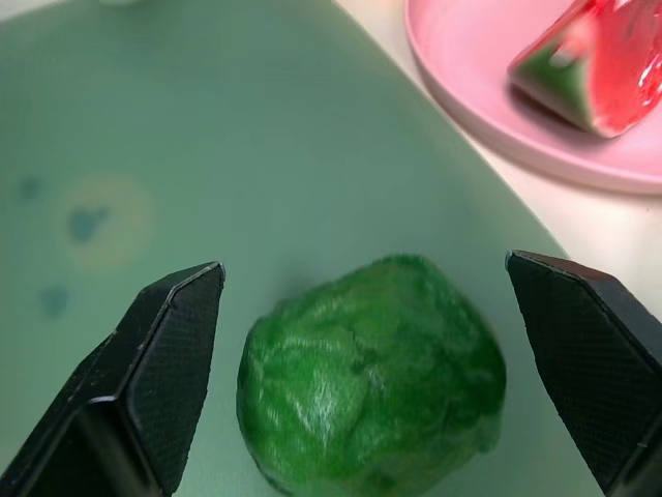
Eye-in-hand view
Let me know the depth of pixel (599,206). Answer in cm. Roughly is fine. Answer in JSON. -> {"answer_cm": 16}
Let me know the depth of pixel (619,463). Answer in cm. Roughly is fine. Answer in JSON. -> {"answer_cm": 6}
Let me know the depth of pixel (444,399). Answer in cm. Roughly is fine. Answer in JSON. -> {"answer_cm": 8}
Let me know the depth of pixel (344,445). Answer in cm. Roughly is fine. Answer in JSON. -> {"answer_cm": 8}
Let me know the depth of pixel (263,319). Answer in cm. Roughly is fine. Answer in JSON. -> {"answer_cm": 10}
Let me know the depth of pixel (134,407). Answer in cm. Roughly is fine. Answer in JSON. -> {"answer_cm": 6}
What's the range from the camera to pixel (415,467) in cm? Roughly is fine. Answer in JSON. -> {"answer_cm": 8}
